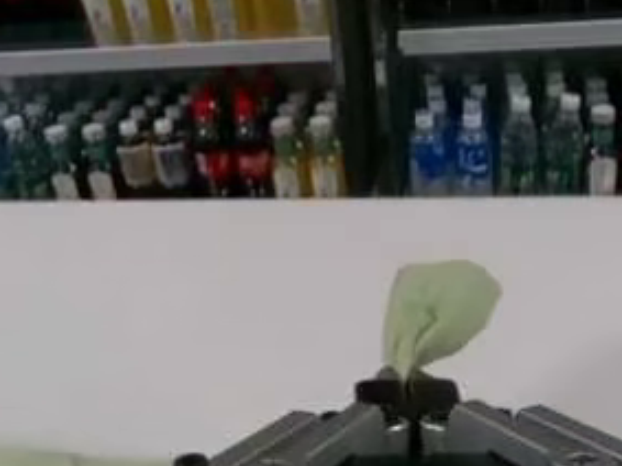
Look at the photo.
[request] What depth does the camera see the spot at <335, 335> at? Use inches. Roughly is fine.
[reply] 16
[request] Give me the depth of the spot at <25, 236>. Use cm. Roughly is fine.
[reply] 55
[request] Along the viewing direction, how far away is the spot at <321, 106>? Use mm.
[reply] 1337
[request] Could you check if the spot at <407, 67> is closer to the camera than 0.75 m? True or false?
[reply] false
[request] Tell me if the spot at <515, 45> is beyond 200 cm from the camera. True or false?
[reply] false
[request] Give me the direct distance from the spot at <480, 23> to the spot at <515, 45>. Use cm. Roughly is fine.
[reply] 7
